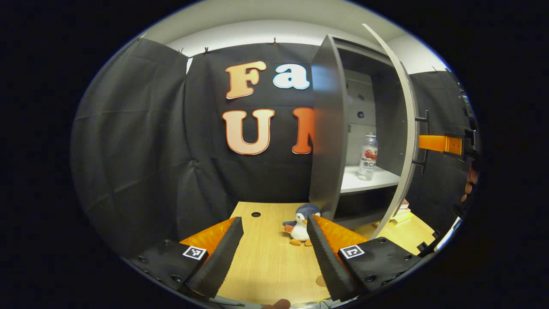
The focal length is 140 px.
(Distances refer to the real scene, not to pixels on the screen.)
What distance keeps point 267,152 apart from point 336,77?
2.008 ft

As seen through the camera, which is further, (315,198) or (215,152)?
(215,152)

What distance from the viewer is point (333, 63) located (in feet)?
1.024

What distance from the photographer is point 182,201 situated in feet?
2.319

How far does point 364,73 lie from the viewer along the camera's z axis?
0.512 metres

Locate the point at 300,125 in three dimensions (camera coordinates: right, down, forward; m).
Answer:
(0.160, -0.201, 0.782)

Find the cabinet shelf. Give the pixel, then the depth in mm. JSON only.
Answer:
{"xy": [364, 182], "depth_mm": 417}

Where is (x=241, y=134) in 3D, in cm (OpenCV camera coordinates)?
(-19.7, -15.1, 82.6)

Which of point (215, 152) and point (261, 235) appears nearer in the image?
point (261, 235)

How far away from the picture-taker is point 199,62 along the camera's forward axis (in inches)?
27.59

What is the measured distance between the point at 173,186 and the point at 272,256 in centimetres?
70.8

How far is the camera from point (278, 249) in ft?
1.511

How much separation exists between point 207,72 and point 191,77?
0.126m

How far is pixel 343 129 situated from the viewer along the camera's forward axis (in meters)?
0.329

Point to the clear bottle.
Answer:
(367, 156)

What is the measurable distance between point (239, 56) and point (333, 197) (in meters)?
1.119

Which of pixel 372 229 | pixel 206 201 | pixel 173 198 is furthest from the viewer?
pixel 206 201

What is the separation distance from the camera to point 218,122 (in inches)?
32.80

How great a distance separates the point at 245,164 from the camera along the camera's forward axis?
0.858 metres
